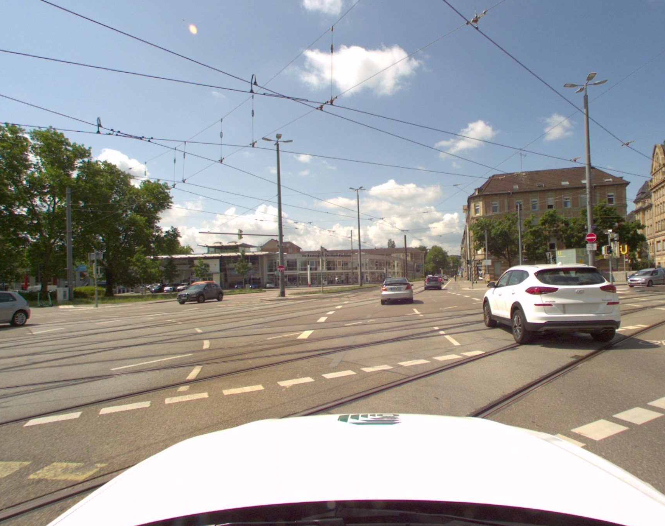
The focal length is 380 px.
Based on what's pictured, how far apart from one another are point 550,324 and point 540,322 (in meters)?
0.17

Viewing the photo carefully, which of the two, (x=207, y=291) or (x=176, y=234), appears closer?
(x=207, y=291)

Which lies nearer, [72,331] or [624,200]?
[72,331]

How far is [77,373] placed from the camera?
6.63 meters

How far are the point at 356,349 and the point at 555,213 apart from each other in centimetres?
5761

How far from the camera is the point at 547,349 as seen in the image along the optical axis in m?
6.57

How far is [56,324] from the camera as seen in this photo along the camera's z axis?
53.4 feet

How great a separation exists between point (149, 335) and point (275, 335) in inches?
159

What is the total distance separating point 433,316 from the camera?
1312cm

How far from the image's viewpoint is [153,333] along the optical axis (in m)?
11.7

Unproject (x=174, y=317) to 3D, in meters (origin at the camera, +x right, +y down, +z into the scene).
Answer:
(-6.88, 2.39, 17.24)

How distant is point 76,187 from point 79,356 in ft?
145

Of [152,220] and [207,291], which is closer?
[207,291]

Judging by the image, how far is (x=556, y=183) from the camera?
6166 cm

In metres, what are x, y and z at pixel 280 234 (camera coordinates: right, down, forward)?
(-4.37, -2.39, 33.30)

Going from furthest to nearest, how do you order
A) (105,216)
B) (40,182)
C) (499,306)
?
(105,216)
(40,182)
(499,306)

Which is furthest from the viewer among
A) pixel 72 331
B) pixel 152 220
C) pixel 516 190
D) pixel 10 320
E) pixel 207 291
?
pixel 516 190

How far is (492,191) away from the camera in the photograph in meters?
64.7

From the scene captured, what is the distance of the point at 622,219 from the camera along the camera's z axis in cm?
5157

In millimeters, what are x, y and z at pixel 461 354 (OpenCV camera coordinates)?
(2360, 1639, 6630)

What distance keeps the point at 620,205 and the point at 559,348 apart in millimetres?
68174

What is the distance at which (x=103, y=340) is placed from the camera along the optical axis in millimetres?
10769

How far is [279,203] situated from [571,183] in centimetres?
5335
